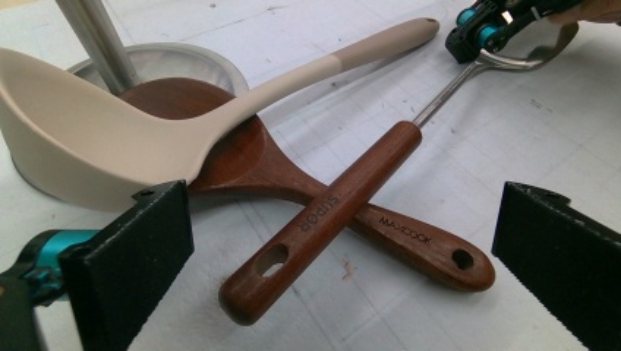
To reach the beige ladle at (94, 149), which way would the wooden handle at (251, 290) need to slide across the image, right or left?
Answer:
Left
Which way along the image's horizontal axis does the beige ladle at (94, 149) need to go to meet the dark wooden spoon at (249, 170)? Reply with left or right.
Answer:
Right
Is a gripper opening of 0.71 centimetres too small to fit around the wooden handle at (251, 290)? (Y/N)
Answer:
Y
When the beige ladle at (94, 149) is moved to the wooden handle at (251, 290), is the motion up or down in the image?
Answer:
Down
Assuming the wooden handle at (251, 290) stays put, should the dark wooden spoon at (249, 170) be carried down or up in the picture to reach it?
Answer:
Down
